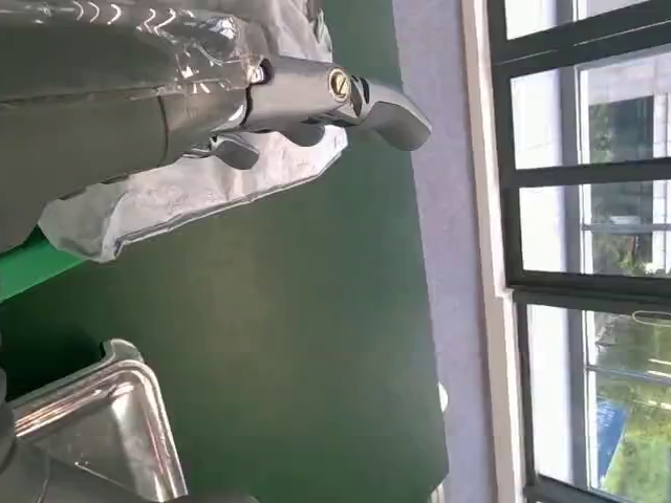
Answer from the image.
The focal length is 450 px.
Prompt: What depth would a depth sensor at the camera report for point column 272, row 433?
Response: Approximately 41 centimetres

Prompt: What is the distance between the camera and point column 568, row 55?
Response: Approximately 220 centimetres

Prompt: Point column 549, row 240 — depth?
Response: Approximately 248 centimetres

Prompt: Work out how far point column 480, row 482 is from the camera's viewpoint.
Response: Approximately 249 centimetres

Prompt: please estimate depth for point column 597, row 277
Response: Approximately 234 centimetres

